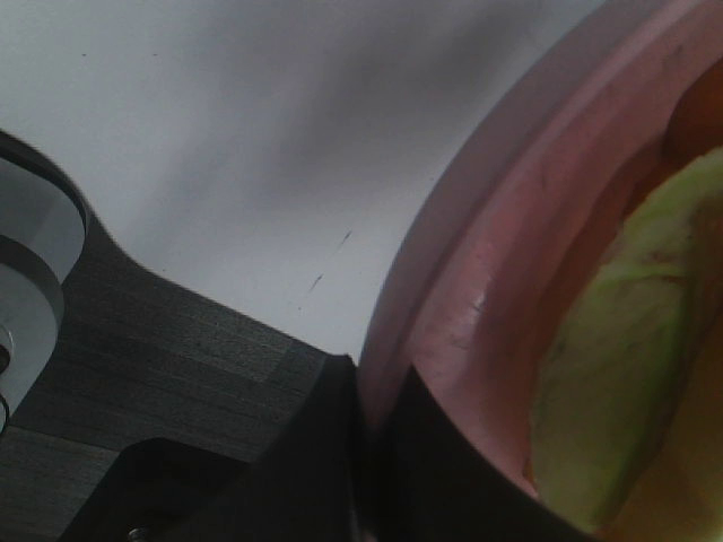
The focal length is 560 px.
Question: Estimate the camera's range to the surface at 226,263. In millimetres, please. Roughly is fine. Reply in plain English.
Answer: Close to 236 millimeters.

Question: Estimate the camera's range to the surface at 329,519. In millimetres, please. Roughly is fine. Reply in plain English.
Answer: Close to 63 millimeters.

Question: Estimate the camera's range to the surface at 167,430. In millimetres, please. Roughly is fine. Reply in plain English.
Answer: Close to 1227 millimeters.

Question: Estimate the camera's range to the surface at 643,407. In millimetres, please. Roughly is fine. Reply in plain English.
Answer: Close to 121 millimeters.

Question: Estimate the camera's range to the surface at 278,274. In millimetres, please. Roughly is fine. Reply in plain English.
Answer: Close to 246 millimeters.

Question: Estimate the camera's range to the surface at 459,140. In millimetres, please. Roughly is fine. Reply in plain English.
Answer: Close to 245 millimeters.

Question: From the camera, how far is the surface at 158,410? In millimetres, please. Roughly is fine. Reply in plain English.
Answer: Roughly 1195 millimeters.

Question: How far would I have to move to get from the surface at 226,263 to the surface at 167,430 in a straight line? In millimetres, please. Roughly is fine. Reply in plain English.
Answer: The distance is about 1121 millimeters.

